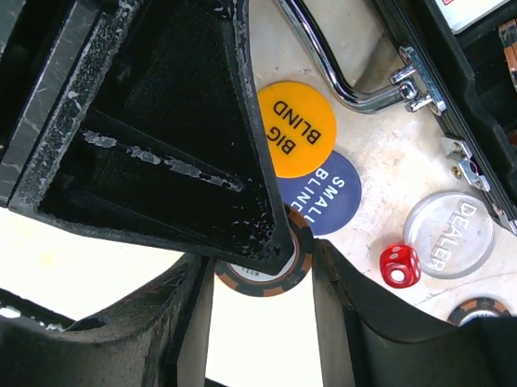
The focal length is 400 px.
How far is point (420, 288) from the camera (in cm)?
23.4
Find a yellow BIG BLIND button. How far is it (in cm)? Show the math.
Location: (299, 118)
Opposite edges: (291, 81), (309, 172)
Span in pixels = √((309 − 291)² + (172 − 81)²) = 93 px
Real span ≈ 4.7 cm
Distance from the camera = focal length × real span / span in pixels = 400 × 4.7 / 93 = 20.2 cm
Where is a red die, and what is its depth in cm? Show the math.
Location: (400, 262)
Opposite edges: (397, 245), (403, 287)
Span in pixels = √((403 − 397)² + (287 − 245)²) = 42 px
Real span ≈ 2.2 cm
Distance from the camera = focal length × real span / span in pixels = 400 × 2.2 / 42 = 21.0 cm
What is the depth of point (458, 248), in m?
0.225
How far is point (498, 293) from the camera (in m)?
0.235
